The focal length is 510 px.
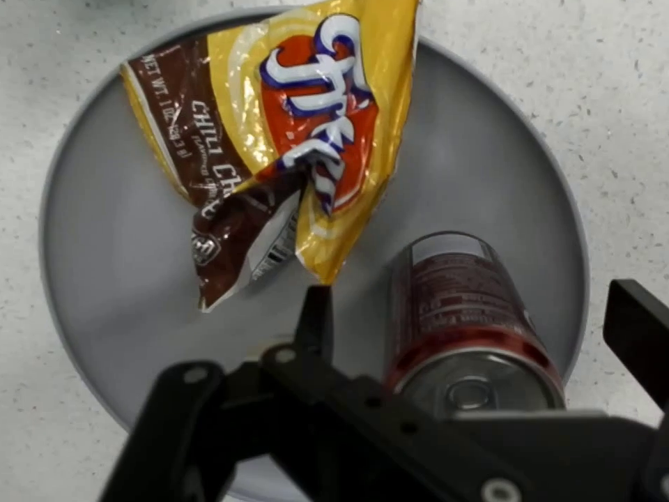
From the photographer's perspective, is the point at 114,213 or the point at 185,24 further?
the point at 114,213

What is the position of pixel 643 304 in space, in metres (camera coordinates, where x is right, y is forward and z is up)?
(0.084, 0.132, -0.014)

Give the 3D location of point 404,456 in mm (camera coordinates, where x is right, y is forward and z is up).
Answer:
(11, 76, -31)

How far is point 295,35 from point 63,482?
31.8cm

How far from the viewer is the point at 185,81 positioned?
8.46 inches

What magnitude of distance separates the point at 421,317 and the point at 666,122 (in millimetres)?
142

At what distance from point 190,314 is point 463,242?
0.490 feet

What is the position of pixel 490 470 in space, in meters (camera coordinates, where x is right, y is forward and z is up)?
(0.022, 0.070, -0.031)

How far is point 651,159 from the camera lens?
21.2 cm

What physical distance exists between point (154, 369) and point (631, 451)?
10.25 inches

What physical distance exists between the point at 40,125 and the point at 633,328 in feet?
0.876

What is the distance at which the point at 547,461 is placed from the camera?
0.081 meters

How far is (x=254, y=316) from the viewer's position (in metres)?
0.271

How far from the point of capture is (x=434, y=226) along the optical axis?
237 mm

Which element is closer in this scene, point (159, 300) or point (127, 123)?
point (127, 123)

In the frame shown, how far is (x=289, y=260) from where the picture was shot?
25.6cm

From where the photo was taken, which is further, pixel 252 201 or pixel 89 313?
pixel 89 313

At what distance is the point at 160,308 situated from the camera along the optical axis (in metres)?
0.279

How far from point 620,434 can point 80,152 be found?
242 mm

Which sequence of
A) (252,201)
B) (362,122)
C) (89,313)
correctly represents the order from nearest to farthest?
(362,122), (252,201), (89,313)

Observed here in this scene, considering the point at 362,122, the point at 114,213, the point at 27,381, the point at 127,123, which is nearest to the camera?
the point at 362,122

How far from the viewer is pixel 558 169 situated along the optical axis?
204 mm

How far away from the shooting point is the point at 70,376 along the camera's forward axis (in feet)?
1.021
